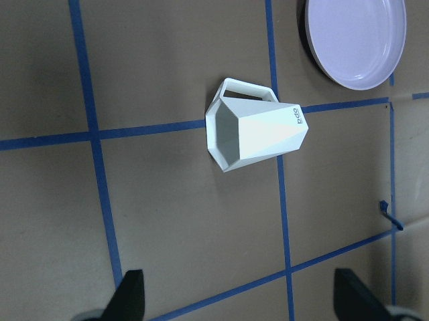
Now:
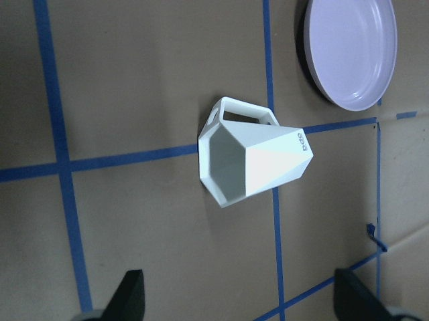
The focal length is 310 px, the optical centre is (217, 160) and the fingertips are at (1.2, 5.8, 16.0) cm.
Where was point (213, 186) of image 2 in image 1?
[218, 155]
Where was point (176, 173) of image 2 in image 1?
[187, 144]
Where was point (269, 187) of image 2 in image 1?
[264, 154]
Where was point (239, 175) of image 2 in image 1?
[235, 142]
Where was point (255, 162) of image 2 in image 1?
[249, 131]
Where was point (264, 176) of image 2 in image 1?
[258, 144]
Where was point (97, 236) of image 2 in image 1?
[121, 192]
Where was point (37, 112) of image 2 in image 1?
[74, 91]
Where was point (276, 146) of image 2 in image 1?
[269, 118]
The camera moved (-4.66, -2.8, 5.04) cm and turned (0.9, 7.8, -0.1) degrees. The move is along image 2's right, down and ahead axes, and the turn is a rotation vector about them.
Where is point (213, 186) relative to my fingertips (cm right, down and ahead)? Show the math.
In image 1: (218, 155)
Lens distortion: small
With the camera's turn undone = (218, 155) rotated by (-0.9, -7.8, 0.1) degrees = (176, 160)
Disparity in x = 176 - 213 = -37 px
Pixels from centre = 176 - 217 = -41 px
Depth = (focal length * move right - pixels from centre * move ahead) / disparity = (310 * (-4.66) - (-41) * 5.04) / (-37) = (-1444.6 - (-206.64)) / (-37) = -1237.96 / (-37) = 33.5 cm
Right of the camera = (x - centre x) * depth / focal length = (213 - 217) * 33.5 / 310 = -0.4 cm
Down from the camera = (y - centre y) * depth / focal length = (186 - 160) * 33.5 / 310 = 2.8 cm
Offset = (right, down, depth) - fingertips = (-0.4, 2.8, 33.5) - (1.2, 5.8, 16.0) = (-1.6, -3.0, 17.5) cm
Between the fingers? no
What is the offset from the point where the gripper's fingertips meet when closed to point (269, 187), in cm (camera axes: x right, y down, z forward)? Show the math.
In image 1: (264, 154)
Lens distortion: small
With the camera's turn undone = (264, 154) rotated by (-0.9, -7.8, 0.1) degrees = (221, 159)
Disparity in x = 221 - 269 = -48 px
Pixels from centre = 221 - 217 = 4 px
Depth = (focal length * move right - pixels from centre * move ahead) / disparity = (310 * (-4.66) - 4 * 5.04) / (-48) = (-1444.6 - 20.16) / (-48) = -1464.76 / (-48) = 30.5 cm
Right of the camera = (x - centre x) * depth / focal length = (269 - 217) * 30.5 / 310 = 5.1 cm
Down from the camera = (y - centre y) * depth / focal length = (187 - 160) * 30.5 / 310 = 2.7 cm
Offset = (right, down, depth) - fingertips = (5.1, 2.7, 30.5) - (1.2, 5.8, 16.0) = (3.9, -3.1, 14.5) cm
Between the fingers? no
